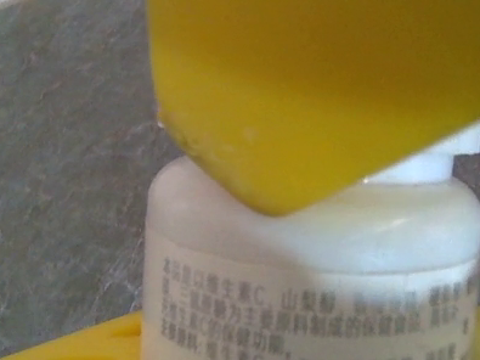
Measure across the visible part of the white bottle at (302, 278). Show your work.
True span: about 4.2 cm
Edge pixels: (145, 278), (476, 278)
Span in pixels = 476 - 145 = 331 px
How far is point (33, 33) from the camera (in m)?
0.415
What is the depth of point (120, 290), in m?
0.244
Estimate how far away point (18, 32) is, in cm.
41.5
